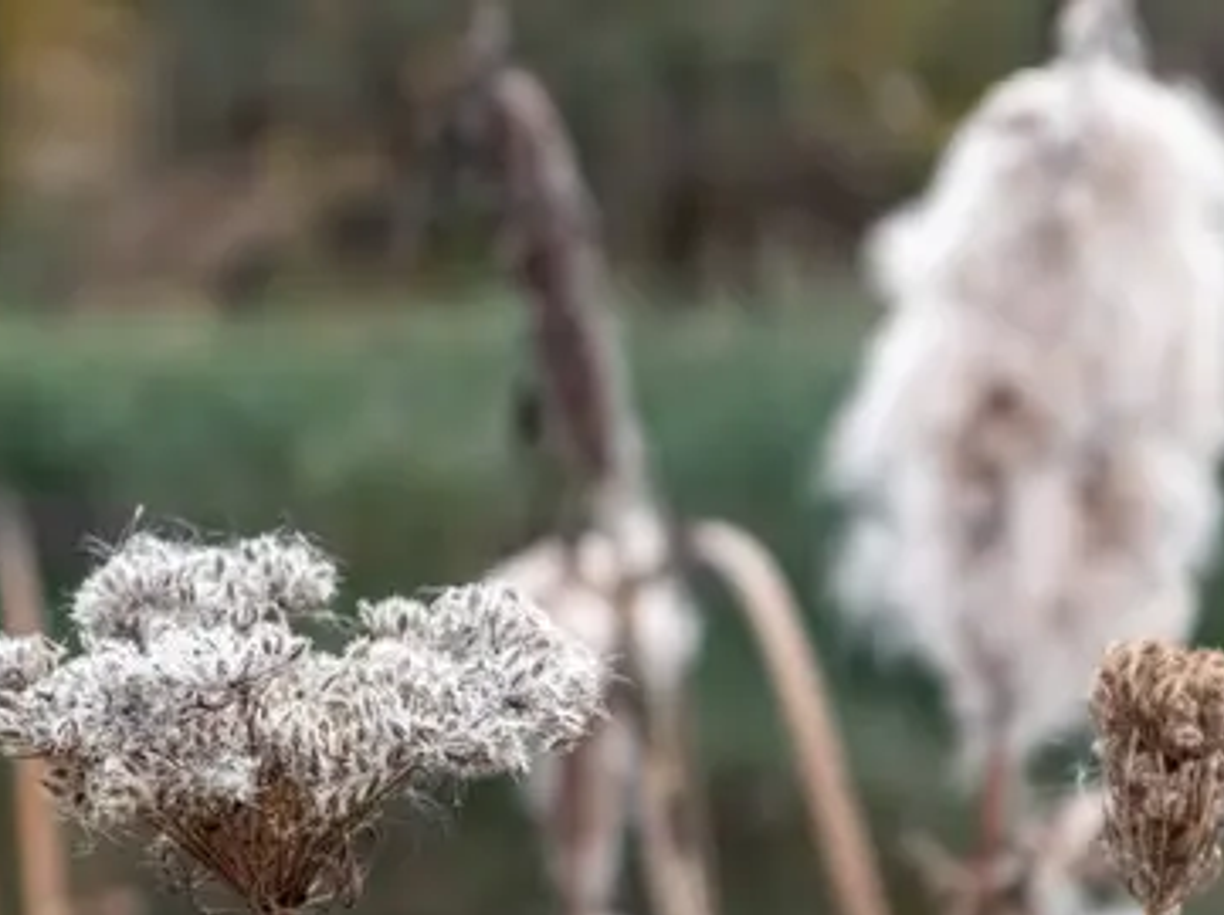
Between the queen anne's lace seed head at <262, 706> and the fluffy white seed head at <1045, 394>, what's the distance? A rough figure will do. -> 38 cm.
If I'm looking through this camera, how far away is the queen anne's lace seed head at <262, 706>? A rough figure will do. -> 45 cm.
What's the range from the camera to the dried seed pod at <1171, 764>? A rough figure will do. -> 46 cm.
